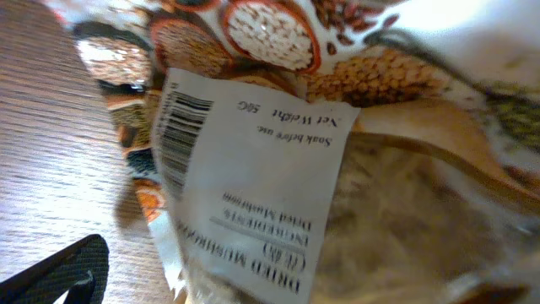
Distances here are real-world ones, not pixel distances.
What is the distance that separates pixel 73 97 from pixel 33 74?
13mm

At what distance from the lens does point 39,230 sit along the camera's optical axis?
4.25 inches

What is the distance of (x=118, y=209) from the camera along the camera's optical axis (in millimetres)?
105

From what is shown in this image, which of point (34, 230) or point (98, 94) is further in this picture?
point (34, 230)

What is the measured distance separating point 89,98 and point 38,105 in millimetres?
17

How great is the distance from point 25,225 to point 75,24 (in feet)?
0.269

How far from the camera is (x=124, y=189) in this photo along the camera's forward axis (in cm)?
10.1

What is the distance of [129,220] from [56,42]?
2.59 inches

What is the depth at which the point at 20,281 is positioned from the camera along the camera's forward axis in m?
0.063

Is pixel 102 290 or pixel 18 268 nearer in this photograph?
pixel 102 290

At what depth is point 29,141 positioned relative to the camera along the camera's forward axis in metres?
0.093

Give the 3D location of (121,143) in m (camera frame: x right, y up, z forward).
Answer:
(-0.051, 0.003, 0.093)

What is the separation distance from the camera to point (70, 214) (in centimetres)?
10.5

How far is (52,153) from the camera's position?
95mm

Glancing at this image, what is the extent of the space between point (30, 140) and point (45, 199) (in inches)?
0.94

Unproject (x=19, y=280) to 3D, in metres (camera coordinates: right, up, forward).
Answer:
(-0.058, -0.030, 0.063)

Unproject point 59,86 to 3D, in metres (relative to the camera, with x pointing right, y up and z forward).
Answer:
(-0.067, 0.021, 0.086)

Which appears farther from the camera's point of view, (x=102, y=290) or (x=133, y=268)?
(x=133, y=268)

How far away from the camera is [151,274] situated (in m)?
0.119

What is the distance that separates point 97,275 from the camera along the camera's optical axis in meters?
0.089
